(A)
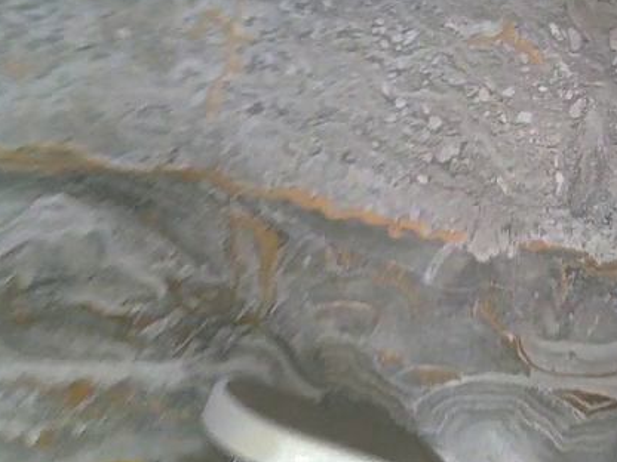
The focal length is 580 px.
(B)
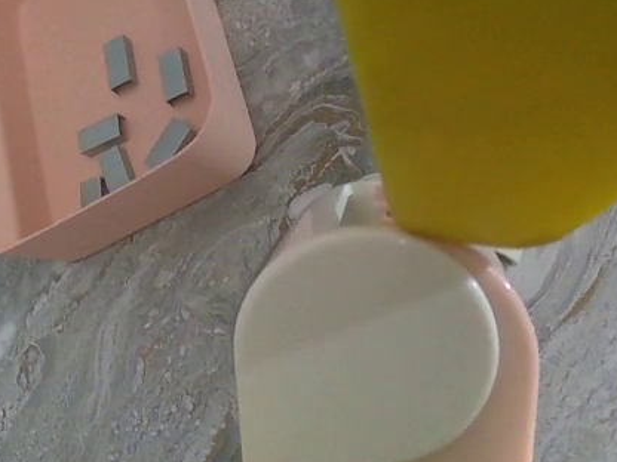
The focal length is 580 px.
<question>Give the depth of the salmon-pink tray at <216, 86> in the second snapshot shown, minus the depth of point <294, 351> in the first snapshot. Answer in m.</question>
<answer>0.101 m</answer>
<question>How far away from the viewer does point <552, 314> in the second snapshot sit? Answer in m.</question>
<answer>~0.193 m</answer>
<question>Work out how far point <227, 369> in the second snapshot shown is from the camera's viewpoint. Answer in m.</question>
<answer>~0.244 m</answer>
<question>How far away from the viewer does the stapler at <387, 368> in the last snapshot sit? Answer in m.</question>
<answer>~0.053 m</answer>
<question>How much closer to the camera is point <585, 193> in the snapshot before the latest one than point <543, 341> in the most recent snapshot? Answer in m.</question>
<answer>0.044 m</answer>
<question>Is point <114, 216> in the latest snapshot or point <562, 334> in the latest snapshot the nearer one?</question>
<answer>Point <562, 334> in the latest snapshot</answer>
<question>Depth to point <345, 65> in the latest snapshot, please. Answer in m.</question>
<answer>~0.256 m</answer>
